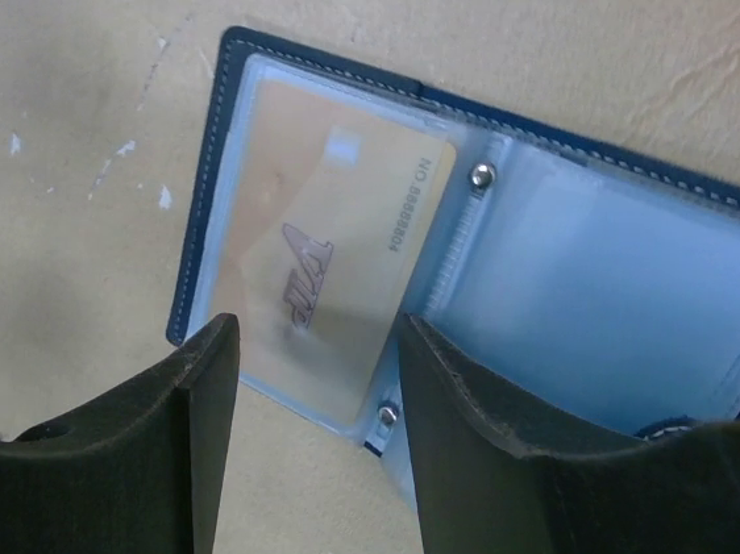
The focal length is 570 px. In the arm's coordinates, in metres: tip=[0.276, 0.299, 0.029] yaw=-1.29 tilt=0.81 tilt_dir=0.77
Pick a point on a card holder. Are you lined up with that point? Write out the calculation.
Card holder: at (652, 291)
Spot straight below the gripper: (336, 314)
Error right in the picture ≈ 0.076 m
Error up in the picture ≈ 0.015 m
Picture right, in the arm's axes = (cos(yaw), sin(yaw)) = (cos(-1.29), sin(-1.29)) = (0.277, -0.961)
Picture up, in the arm's axes = (-sin(yaw), cos(yaw)) = (0.961, 0.277)
Move = error right · picture right + error up · picture up = 0.076 · (0.277, -0.961) + 0.015 · (0.961, 0.277) = (0.035, -0.069) m
Target = tip + move = (0.276, 0.299) + (0.035, -0.069) = (0.311, 0.230) m
Distance to move = √(0.035² + (-0.069)²) = 0.077 m
Lined up (within 0.02 m)? 0.077 ≥ 0.02, so no
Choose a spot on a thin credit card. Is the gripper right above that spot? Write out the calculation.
Thin credit card: at (346, 171)
Spot straight below the gripper: (336, 314)
Error right in the picture ≈ 0.004 m
Error up in the picture ≈ 0.039 m
Picture right, in the arm's axes = (cos(yaw), sin(yaw)) = (cos(-1.29), sin(-1.29)) = (0.277, -0.961)
Picture up, in the arm's axes = (-sin(yaw), cos(yaw)) = (0.961, 0.277)
Move = error right · picture right + error up · picture up = 0.004 · (0.277, -0.961) + 0.039 · (0.961, 0.277) = (0.039, 0.007) m
Target = tip + move = (0.276, 0.299) + (0.039, 0.007) = (0.315, 0.306) m
Distance to move = √(0.039² + 0.007²) = 0.040 m
Lined up (within 0.02 m)? 0.040 ≥ 0.02, so no
